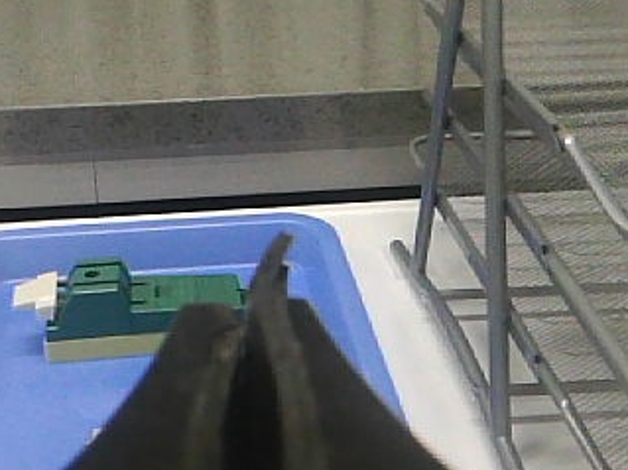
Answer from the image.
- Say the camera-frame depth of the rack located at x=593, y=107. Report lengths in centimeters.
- about 56 centimeters
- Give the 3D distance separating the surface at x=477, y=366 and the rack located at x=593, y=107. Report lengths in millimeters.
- about 161 millimeters
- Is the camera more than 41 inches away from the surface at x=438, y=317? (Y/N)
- N
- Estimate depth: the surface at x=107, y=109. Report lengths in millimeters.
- about 717 millimeters
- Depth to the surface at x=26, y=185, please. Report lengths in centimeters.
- about 74 centimeters
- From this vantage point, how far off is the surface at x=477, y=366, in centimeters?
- about 56 centimeters
